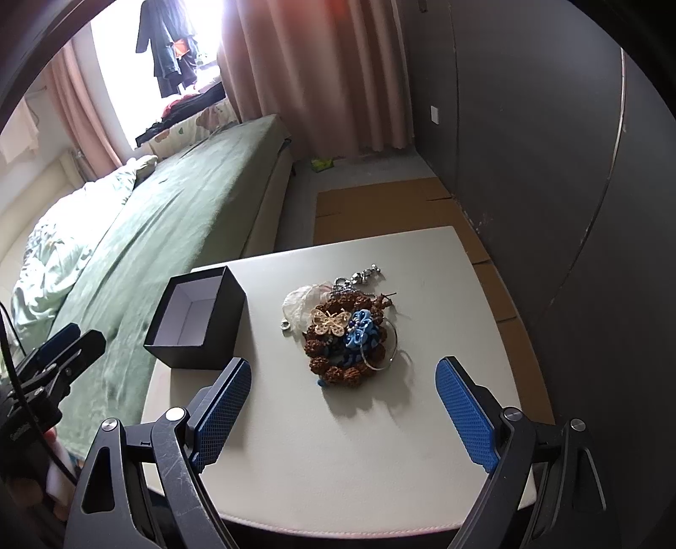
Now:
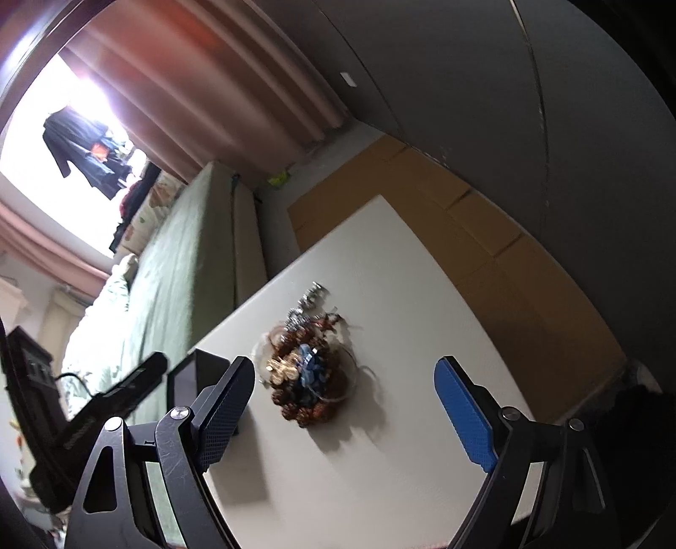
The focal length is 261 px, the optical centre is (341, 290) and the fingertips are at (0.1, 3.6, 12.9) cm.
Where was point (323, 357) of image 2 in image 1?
[378, 326]
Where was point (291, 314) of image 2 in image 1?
[339, 281]
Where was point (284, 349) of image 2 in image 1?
[334, 307]
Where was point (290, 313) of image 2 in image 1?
[338, 280]
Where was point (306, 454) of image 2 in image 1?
[315, 413]
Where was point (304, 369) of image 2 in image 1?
[359, 330]
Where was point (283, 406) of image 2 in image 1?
[315, 357]
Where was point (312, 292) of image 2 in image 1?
[369, 272]
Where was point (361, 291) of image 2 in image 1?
[415, 290]
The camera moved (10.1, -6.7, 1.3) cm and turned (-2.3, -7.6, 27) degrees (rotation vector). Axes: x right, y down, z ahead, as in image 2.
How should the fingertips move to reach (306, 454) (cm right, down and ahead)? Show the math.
Match in image 1: (315, 413)
Lens distortion: too large to triangulate
Estimated depth ~ 24.1 cm
Right of the camera ~ -3.9 cm
Down from the camera ~ 17.8 cm
Offset = (right, down, depth) - fingertips = (-3.9, 17.8, 24.1) - (0.1, 3.6, 12.9) = (-4.0, 14.2, 11.2) cm
Is that point where the fingertips would close? no
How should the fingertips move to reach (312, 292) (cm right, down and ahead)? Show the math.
Match in image 1: (369, 272)
Lens distortion: small
With the camera's turn undone = (369, 272) rotated by (2.3, 7.6, -27) degrees = (390, 242)
Shift in x = 390 - 312 = 78 px
Pixels from centre = 390 - 341 = 49 px
Depth = (focal length * move right - pixels from centre * move ahead) / shift = (261 * 10.1 - 49 * 1.3) / 78 = (2636.1 - 63.7) / 78 = 2572.4 / 78 = 33.0 cm
Right of the camera = (x - centre x) * depth / focal length = (312 - 341) * 33.0 / 261 = -3.7 cm
Down from the camera = (y - centre y) * depth / focal length = (292 - 290) * 33.0 / 261 = 0.3 cm
Offset = (right, down, depth) - fingertips = (-3.7, 0.3, 33.0) - (0.1, 3.6, 12.9) = (-3.8, -3.3, 20.1) cm
Is that point where the fingertips would close? no
